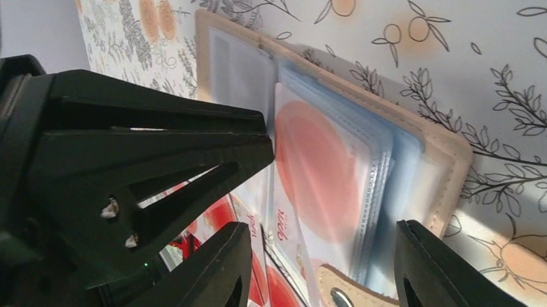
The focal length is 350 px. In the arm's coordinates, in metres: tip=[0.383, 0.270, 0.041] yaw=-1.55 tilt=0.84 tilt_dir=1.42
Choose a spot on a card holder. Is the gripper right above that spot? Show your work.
Card holder: at (243, 57)
Where the gripper would land: (377, 210)
Error right in the image ≈ -0.085 m
Error up in the image ≈ 0.038 m
Image right, in the arm's axes = (cos(yaw), sin(yaw)) = (cos(-1.55), sin(-1.55)) = (0.021, -1.000)
Image up, in the arm's axes = (-sin(yaw), cos(yaw)) = (1.000, 0.021)
Move = error right × image right + error up × image up = -0.085 × (0.021, -1.000) + 0.038 × (1.000, 0.021) = (0.036, 0.086) m
New position = tip + move = (0.383, 0.270) + (0.036, 0.086) = (0.419, 0.356) m
Distance to move = √(0.036² + 0.086²) = 0.093 m
Lined up (within 0.02 m)? 0.093 ≥ 0.02, so no
